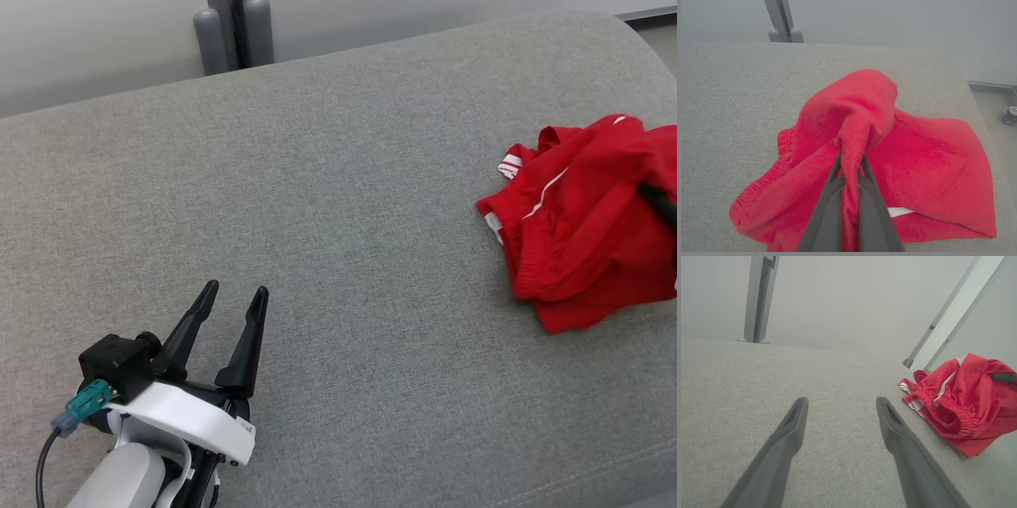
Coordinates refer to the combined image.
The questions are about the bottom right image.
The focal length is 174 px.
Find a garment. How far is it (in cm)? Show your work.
Position in the image: (967, 403)
Edge pixels: (937, 432), (1002, 362)
Span in the image = √((1002 - 937)² + (432 - 362)²) = 96 px
Real span ≈ 16.0 cm
Distance = focal length × real span / span in the image = 174 × 16.0 / 96 = 29.0 cm
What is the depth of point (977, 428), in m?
0.254
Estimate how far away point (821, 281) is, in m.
0.571
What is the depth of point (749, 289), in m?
0.472
